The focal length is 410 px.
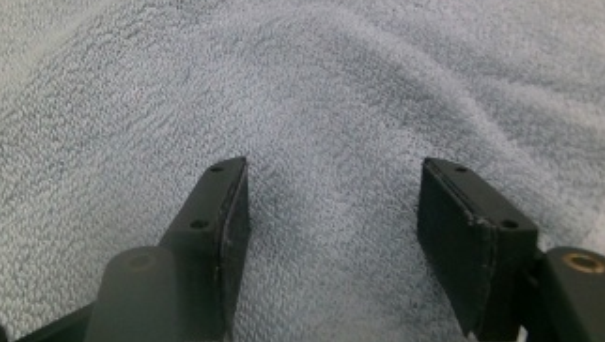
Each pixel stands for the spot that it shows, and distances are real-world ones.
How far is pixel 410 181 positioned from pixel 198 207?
0.219 feet

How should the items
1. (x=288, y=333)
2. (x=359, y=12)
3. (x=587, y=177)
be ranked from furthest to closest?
(x=359, y=12), (x=587, y=177), (x=288, y=333)

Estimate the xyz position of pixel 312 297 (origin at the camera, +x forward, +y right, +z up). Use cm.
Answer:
(9.7, 0.2, -3.0)

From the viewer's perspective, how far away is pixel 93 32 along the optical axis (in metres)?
0.165

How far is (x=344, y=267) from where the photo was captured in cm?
10.3

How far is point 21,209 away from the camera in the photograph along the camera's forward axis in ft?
0.375

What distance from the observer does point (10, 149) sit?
131mm

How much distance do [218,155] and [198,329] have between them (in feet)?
0.213

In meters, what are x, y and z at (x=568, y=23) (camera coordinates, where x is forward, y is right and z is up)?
(0.170, 0.111, 0.062)

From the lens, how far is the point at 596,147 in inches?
5.51

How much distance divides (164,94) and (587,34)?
0.558 ft

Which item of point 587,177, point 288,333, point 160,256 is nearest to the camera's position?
point 160,256

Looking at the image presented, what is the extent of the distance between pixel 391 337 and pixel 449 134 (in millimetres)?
71

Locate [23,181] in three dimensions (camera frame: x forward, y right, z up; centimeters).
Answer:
(12.2, -8.4, -0.3)

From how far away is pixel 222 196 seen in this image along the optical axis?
0.274 ft

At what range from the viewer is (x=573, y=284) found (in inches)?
2.47

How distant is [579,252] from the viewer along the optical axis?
7.0 cm

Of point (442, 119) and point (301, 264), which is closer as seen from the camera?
point (301, 264)

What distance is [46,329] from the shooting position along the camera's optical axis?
0.205 feet

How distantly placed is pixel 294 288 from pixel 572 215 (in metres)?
0.081

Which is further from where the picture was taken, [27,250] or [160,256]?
[27,250]

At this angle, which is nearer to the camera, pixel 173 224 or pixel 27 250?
pixel 173 224
